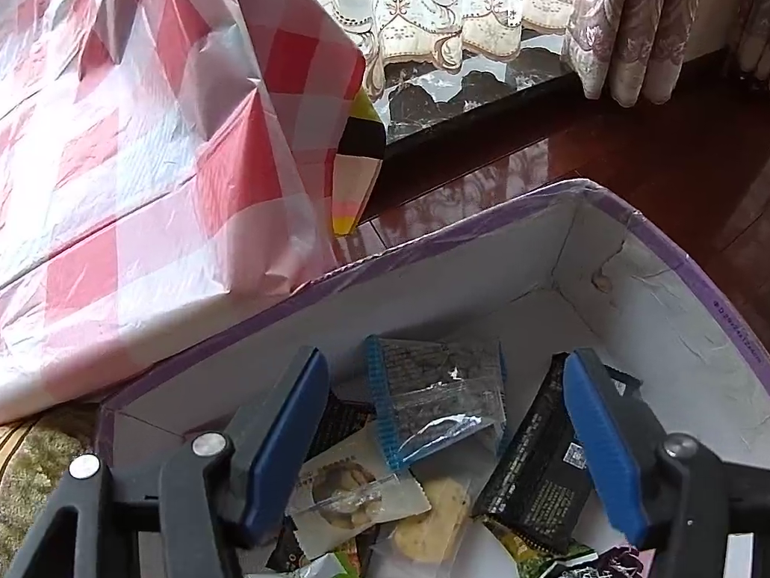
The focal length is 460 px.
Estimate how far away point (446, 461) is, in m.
0.260
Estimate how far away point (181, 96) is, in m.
0.232
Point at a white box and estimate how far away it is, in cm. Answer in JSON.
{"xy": [558, 268], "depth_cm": 31.7}
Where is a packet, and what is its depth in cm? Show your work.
Position in the image: (438, 393)
Endpoints: (375, 404), (503, 388)
Apparent size = sqrt((503 - 375)**2 + (404 - 388)**2) = 129 px
Real size ~ 7.6 cm
Distance from the camera = focal length * real size / apparent size = 460 * 7.6 / 129 = 27.1 cm
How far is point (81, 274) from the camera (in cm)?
18.7
